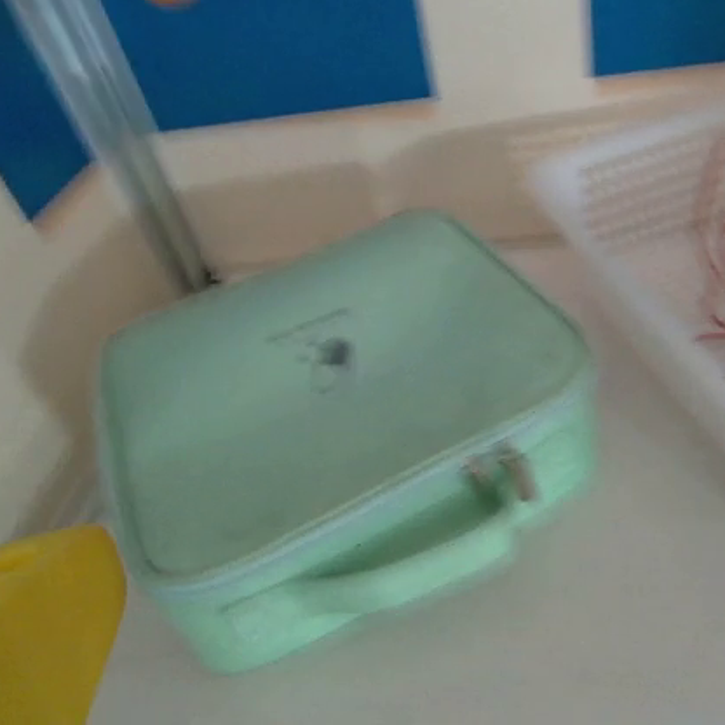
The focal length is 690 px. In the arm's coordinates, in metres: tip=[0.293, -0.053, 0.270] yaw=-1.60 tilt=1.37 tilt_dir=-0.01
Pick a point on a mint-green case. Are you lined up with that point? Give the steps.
Mint-green case: at (330, 412)
Where the gripper would land if lowered vertically: below the picture
Error right in the picture ≈ -0.090 m
Error up in the picture ≈ 0.196 m
Picture right, in the arm's axes = (cos(yaw), sin(yaw)) = (cos(-1.60), sin(-1.60)) = (-0.029, -1.000)
Picture up, in the arm's axes = (-sin(yaw), cos(yaw)) = (1.000, -0.029)
Move = error right * picture right + error up * picture up = -0.090 * (-0.029, -1.000) + 0.196 * (1.000, -0.029) = (0.199, 0.084) m
Target = tip + move = (0.293, -0.053) + (0.199, 0.084) = (0.492, 0.031) m
Distance to move = sqrt(0.199^2 + 0.084^2) = 0.216 m
Lined up (within 0.02 m)? 0.216 >= 0.02, so no
